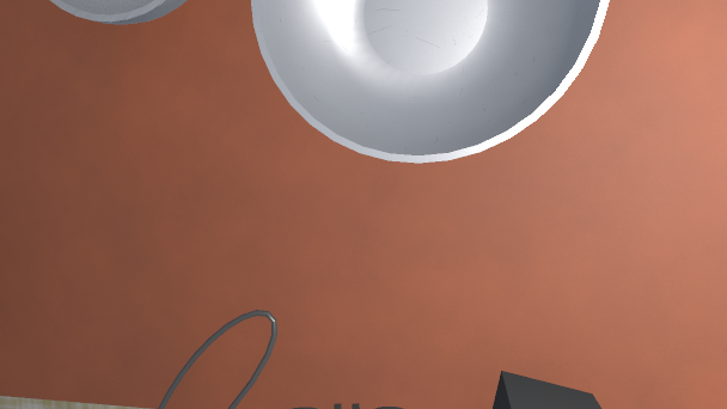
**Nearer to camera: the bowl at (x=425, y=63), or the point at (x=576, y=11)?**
The point at (x=576, y=11).

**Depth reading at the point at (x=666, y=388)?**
Approx. 8.8 inches.

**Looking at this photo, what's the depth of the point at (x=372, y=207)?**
Approx. 9.5 inches.

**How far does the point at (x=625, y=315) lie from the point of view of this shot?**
Approx. 8.8 inches.

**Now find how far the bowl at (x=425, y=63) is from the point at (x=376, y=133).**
Approx. 1.7 inches.

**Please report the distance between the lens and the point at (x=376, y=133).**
Approx. 8.3 inches.

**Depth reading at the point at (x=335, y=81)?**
Approx. 8.8 inches.

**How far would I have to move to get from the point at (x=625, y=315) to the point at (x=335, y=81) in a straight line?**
Approx. 6.7 inches.

